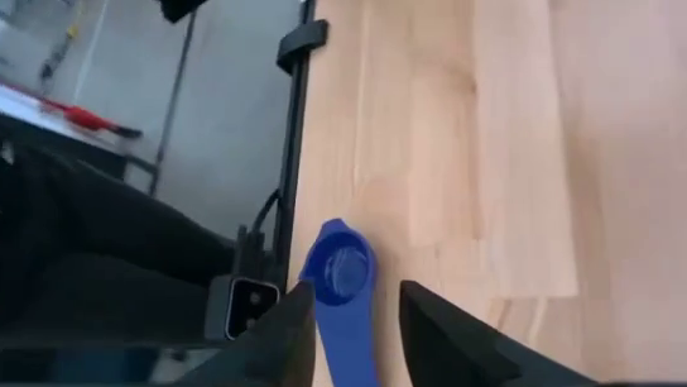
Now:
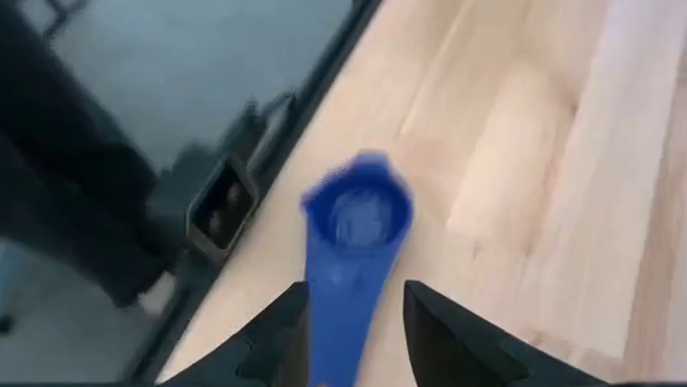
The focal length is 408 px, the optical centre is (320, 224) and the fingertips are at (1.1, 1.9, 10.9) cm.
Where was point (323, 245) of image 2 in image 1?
[323, 305]
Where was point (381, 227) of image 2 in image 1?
[360, 272]
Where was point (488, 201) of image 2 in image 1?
[432, 208]
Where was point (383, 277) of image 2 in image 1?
[371, 309]
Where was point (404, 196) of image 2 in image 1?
[364, 245]
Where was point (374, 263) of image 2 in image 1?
[362, 301]
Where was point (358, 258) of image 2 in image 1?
[350, 300]
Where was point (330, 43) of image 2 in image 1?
[286, 136]
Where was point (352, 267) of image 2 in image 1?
[348, 309]
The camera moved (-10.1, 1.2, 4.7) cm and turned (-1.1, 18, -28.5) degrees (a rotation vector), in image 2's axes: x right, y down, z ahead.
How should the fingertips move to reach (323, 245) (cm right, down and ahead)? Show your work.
In image 1: (323, 305)
Lens distortion: small
Corrected for the turn = (323, 305) rotated by (1.1, -18, 28.5) degrees = (156, 260)
Parallax in x = 156 − 323 = -167 px
Pixels from centre = 156 − 320 = -164 px
Depth = (focal length × move right − pixels from centre × move ahead) ÷ parallax = (408 × (-10.1) − (-164) × 4.7) ÷ (-167) = (-4120.8 − (-770.8)) ÷ (-167) = -3350 ÷ (-167) = 20.1 cm
Right of the camera = (x − centre x) × depth ÷ focal length = (323 − 320) × 20.1 ÷ 408 = 0.1 cm
Down from the camera = (y − centre y) × depth ÷ focal length = (245 − 224) × 20.1 ÷ 408 = 1.0 cm
From the fingertips = (right, down, depth) − fingertips = (0.1, 1.0, 20.1) − (1.1, 1.9, 10.9) = (-1.0, -0.9, 9.2) cm
Is that point where the fingertips would close? no
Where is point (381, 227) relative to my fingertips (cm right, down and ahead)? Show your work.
In image 1: (360, 272)
Lens distortion: small
Corrected for the turn = (360, 272) rotated by (1.1, -18, 28.5) degrees = (209, 247)
Parallax in x = 209 − 381 = -172 px
Pixels from centre = 209 − 320 = -111 px
Depth = (focal length × move right − pixels from centre × move ahead) ÷ parallax = (408 × (-10.1) − (-111) × 4.7) ÷ (-172) = (-4120.8 − (-521.7)) ÷ (-172) = -3599.1 ÷ (-172) = 20.9 cm
Right of the camera = (x − centre x) × depth ÷ focal length = (381 − 320) × 20.9 ÷ 408 = 3.1 cm
Down from the camera = (y − centre y) × depth ÷ focal length = (227 − 224) × 20.9 ÷ 408 = 0.2 cm
From the fingertips = (right, down, depth) − fingertips = (3.1, 0.2, 20.9) − (1.1, 1.9, 10.9) = (2.0, -1.7, 10.0) cm
Is that point where the fingertips would close? no
